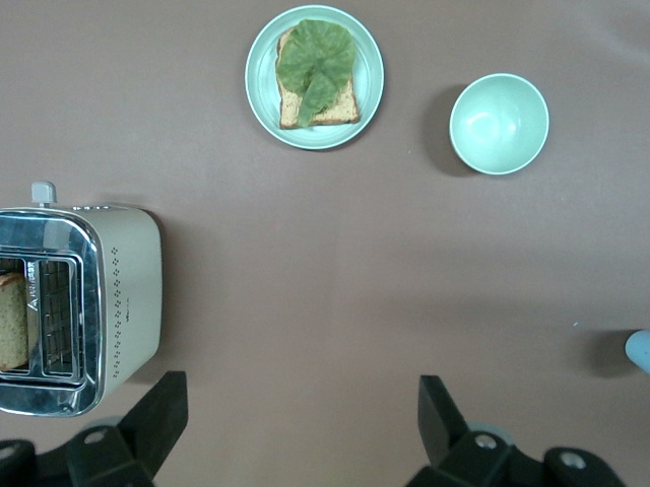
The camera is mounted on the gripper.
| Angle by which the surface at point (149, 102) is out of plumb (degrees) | 90 |
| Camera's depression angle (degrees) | 83 |
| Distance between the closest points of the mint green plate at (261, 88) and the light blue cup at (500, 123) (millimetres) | 100 |
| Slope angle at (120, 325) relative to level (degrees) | 89 |
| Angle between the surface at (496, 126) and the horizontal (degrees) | 8 |
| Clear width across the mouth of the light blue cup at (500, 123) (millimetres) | 121 |
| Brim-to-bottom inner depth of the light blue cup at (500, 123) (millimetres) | 41 |
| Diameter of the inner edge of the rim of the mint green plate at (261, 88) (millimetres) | 188 |
